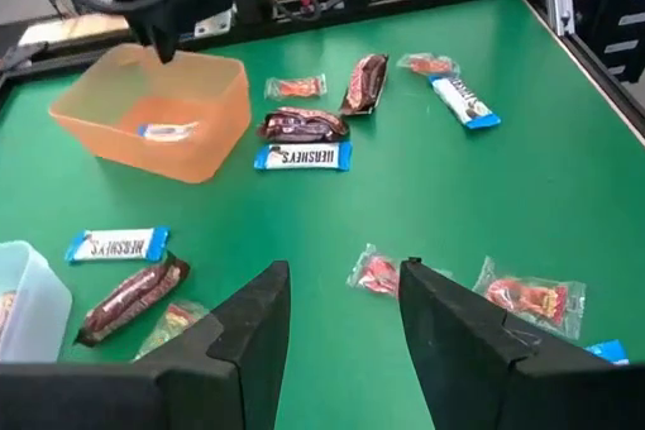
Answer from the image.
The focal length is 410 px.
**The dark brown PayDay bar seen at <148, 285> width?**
I'd put it at 2.6 cm.

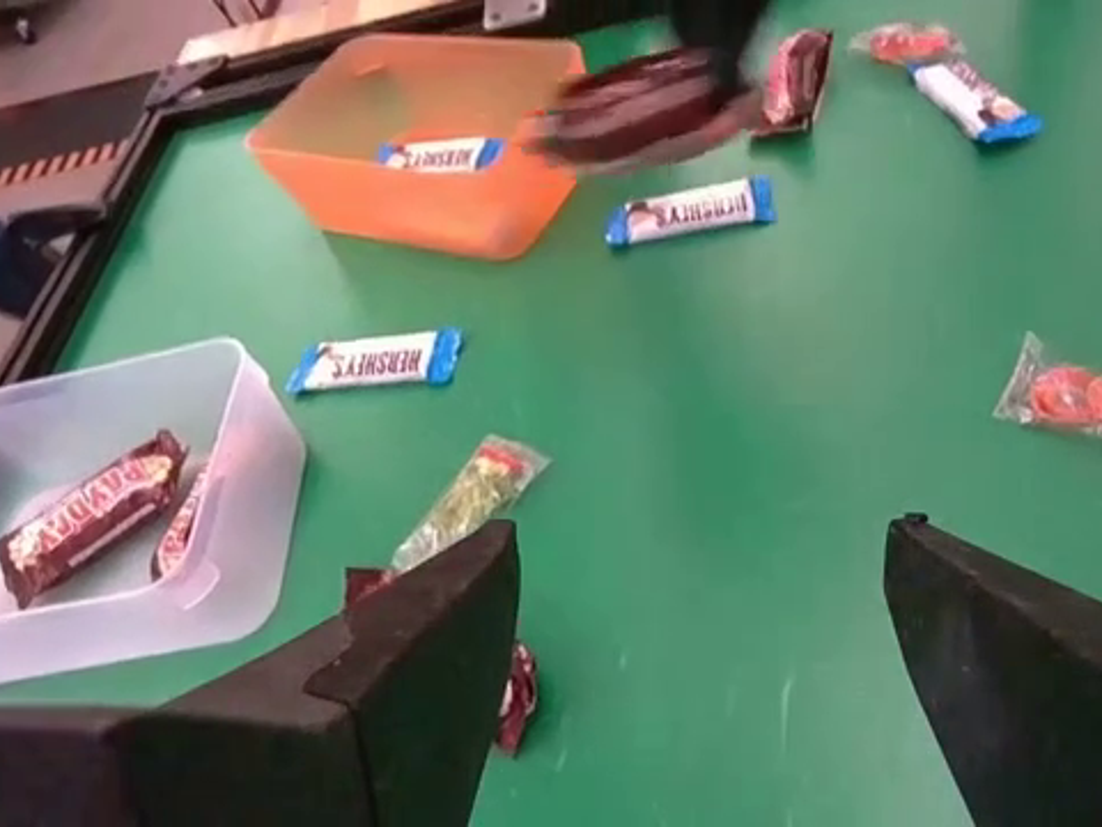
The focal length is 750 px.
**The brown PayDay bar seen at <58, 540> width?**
I'd put it at 3.3 cm.

